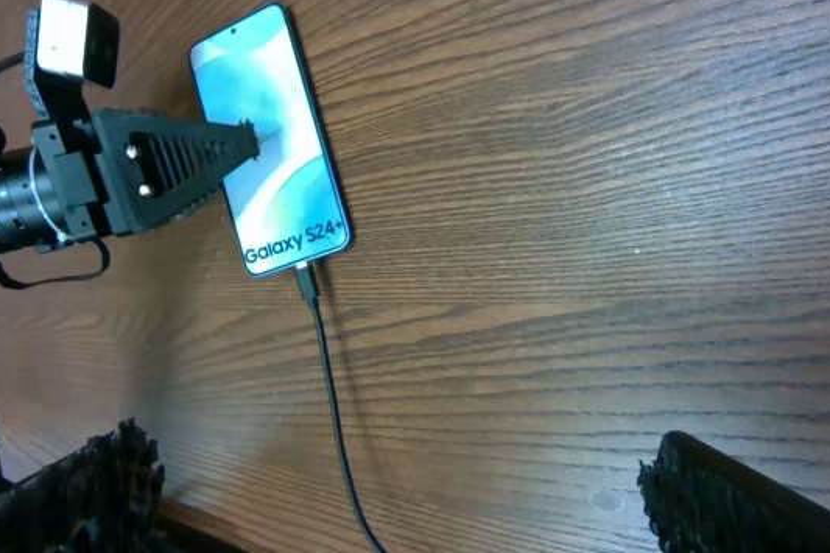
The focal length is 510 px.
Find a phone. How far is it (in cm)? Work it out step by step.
Pixel: (248, 63)
Edge pixels: (236, 22), (301, 261)
Span in the image = sqrt((301 - 236)**2 + (261 - 22)**2) = 248 px
Physical span ~ 15.8 cm
Depth = focal length * physical span / span in the image = 510 * 15.8 / 248 = 32.5 cm
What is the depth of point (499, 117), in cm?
24.2
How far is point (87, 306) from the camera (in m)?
0.54
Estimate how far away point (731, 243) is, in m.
0.19
